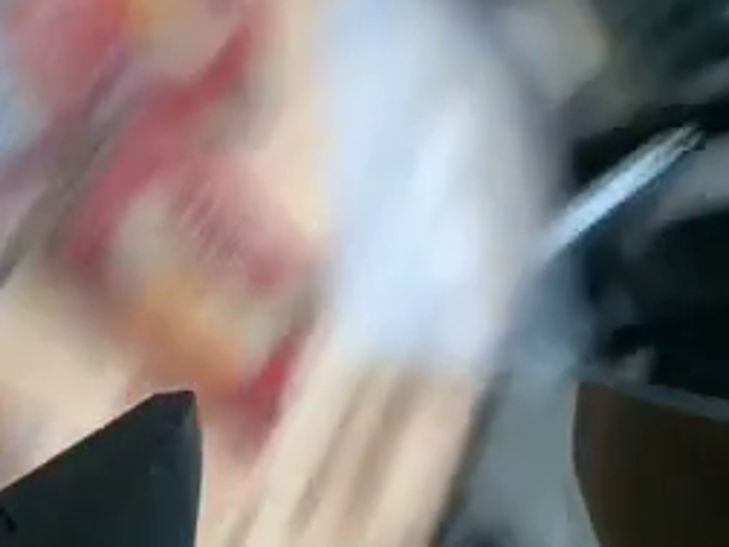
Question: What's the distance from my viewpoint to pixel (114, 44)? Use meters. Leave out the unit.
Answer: 0.443

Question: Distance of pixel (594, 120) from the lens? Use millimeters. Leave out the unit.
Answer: 836

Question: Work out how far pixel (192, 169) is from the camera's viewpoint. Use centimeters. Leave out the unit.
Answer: 47.4

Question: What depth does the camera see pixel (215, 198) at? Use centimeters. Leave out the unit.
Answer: 48.4

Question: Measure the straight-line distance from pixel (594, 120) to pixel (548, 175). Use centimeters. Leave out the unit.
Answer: 9.5

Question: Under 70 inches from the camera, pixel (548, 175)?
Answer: yep

